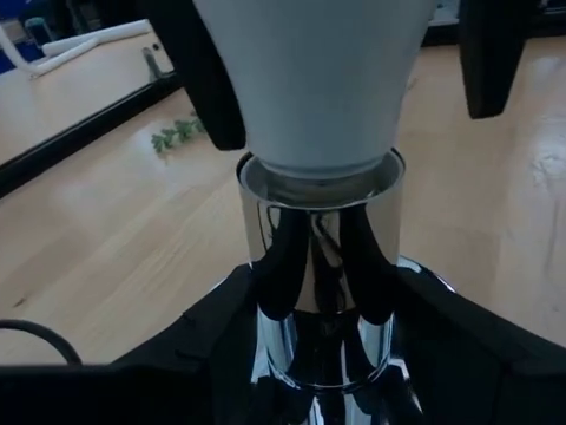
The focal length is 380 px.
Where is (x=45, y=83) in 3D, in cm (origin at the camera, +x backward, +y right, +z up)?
(-74.1, -45.9, 24.9)

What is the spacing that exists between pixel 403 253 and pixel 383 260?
9.9cm

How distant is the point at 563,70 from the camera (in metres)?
0.29

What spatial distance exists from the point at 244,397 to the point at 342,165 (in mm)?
55

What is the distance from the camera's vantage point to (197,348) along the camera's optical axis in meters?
0.06

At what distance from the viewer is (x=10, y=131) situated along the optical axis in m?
0.51

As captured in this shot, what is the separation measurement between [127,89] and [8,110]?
9.24 inches

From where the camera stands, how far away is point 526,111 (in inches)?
10.07

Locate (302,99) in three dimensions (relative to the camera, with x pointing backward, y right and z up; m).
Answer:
(-0.062, 0.003, 0.018)

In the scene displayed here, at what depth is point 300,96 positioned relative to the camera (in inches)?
2.43

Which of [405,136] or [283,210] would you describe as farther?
[405,136]

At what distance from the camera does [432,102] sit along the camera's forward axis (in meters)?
0.30

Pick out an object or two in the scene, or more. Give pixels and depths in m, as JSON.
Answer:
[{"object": "silver socket", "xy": [320, 272], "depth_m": 0.080}]

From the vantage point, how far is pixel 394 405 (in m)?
0.10

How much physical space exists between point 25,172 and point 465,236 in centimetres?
37.5

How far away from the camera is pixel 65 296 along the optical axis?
0.21m

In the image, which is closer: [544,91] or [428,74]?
[544,91]

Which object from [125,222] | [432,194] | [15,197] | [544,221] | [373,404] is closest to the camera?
[373,404]
